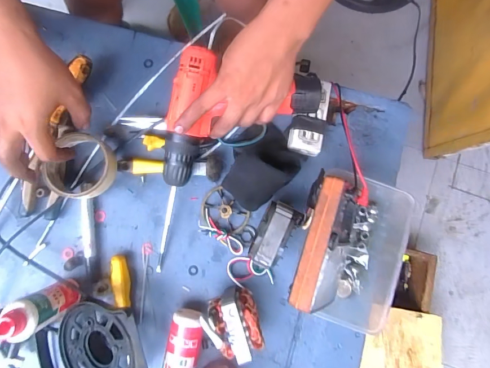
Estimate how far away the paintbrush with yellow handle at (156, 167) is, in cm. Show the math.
Edges: (117, 168), (222, 168)
Physical span ≈ 14.9 cm
Apparent span = 222 − 117 = 105 px
Focal length ≈ 350 px
Depth = focal length × physical span / apparent span = 350 × 14.9 / 105 = 49.7 cm
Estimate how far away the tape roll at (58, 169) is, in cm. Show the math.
Edges: (39, 166), (117, 166)
Physical span ≈ 10.6 cm
Apparent span = 117 − 39 = 78 px
Depth = focal length × physical span / apparent span = 350 × 10.6 / 78 = 47.6 cm
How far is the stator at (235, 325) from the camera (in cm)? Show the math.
Edges: (208, 301), (250, 362)
Physical span ≈ 9.2 cm
Apparent span = √((250 − 208)² + (362 − 301)²) = 74 px
Depth = focal length × physical span / apparent span = 350 × 9.2 / 74 = 43.5 cm
